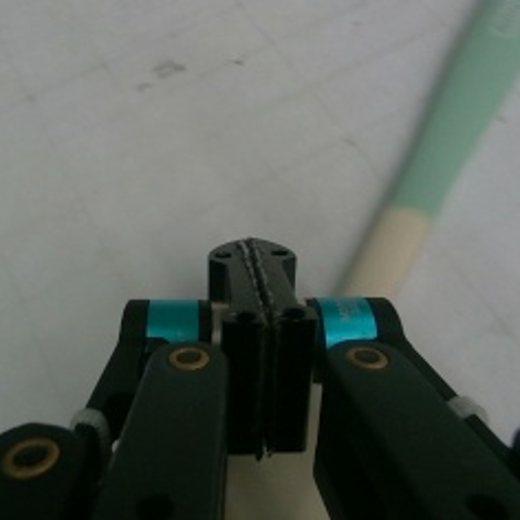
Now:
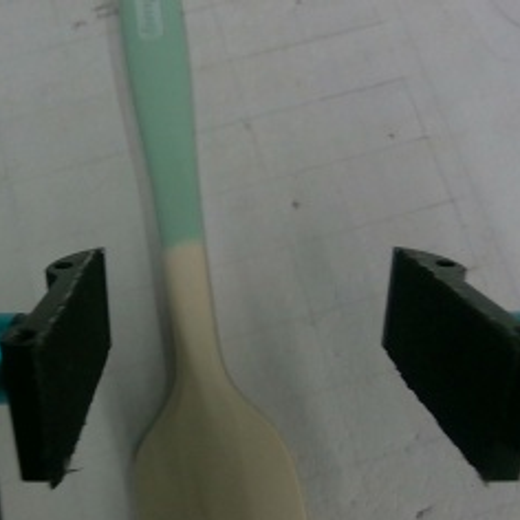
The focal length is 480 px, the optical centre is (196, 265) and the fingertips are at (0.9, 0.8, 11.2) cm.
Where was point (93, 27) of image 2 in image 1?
[159, 86]
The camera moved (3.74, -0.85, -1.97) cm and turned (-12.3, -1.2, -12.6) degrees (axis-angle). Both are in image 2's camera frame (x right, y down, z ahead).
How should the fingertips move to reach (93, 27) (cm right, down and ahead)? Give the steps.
In image 1: (159, 86)
Lens distortion: small
Corrected for the turn = (159, 86) rotated by (12.3, 1.2, 12.6) degrees = (222, -46)
Shift in x = 222 - 93 = 129 px
Pixels from centre = 222 - 196 = 26 px
Depth = (focal length × move right - pixels from centre × move ahead) / shift = (480 × 3.74 - 26 × (-1.97)) / 129 = (1795.2 - (-51.22)) / 129 = 1846.42 / 129 = 14.3 cm
Right of the camera = (x - centre x) × depth / focal length = (93 - 196) × 14.3 / 480 = -3.1 cm
Down from the camera = (y - centre y) × depth / focal length = (27 - 265) × 14.3 / 480 = -7.1 cm
From the fingertips = (right, down, depth) - fingertips = (-3.1, -7.1, 14.3) - (0.9, 0.8, 11.2) = (-4.0, -7.9, 3.1) cm
Would closing now pinch that exact spot? no
